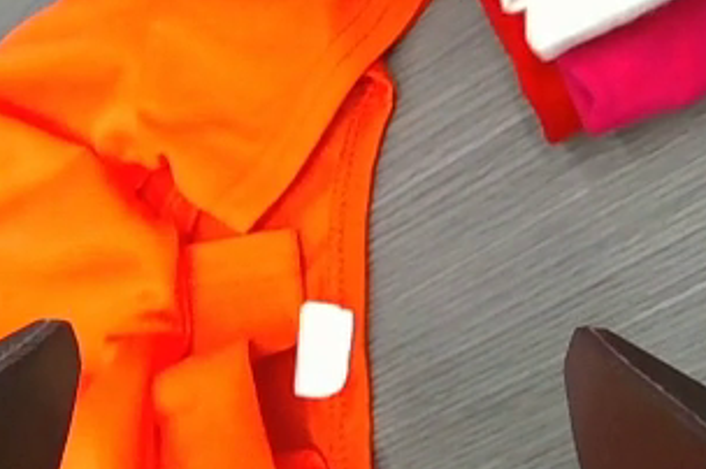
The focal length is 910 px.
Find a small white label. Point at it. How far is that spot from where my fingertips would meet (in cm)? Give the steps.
Where the fingertips would meet: at (313, 348), depth ≈ 14.9 cm
Small white label: at (321, 351), depth ≈ 25.4 cm
Forward = object depth - fingertip depth = 25.4 - 14.9 = 10.5 cm
Right of the fingertips ≈ 0.0 cm
Down from the fingertips ≈ 1.4 cm
Distance = √(forward² + right² + down²) = √(10.5² + 0.0² + 1.4²) = 10.6 cm
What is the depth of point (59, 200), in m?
0.299
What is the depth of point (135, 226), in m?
0.283
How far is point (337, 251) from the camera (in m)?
0.265
